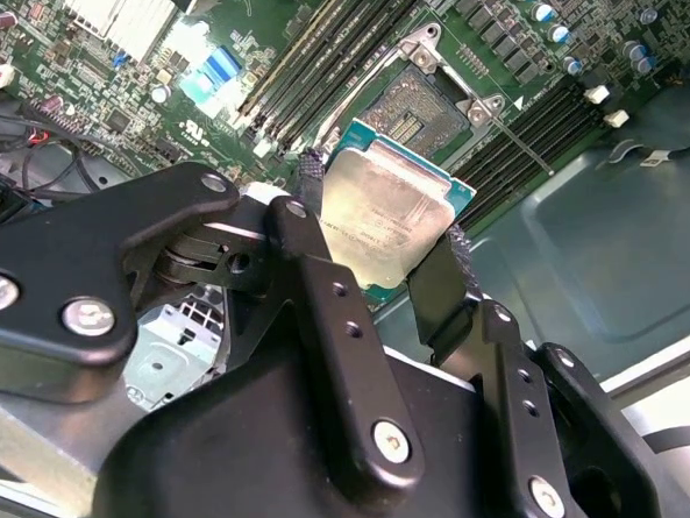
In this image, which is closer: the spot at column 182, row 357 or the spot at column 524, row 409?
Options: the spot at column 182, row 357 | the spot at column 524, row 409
the spot at column 524, row 409
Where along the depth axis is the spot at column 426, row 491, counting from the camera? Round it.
3 inches
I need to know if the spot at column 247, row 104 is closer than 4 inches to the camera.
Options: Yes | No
No
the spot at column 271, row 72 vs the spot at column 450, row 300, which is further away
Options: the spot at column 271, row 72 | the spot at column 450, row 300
the spot at column 271, row 72
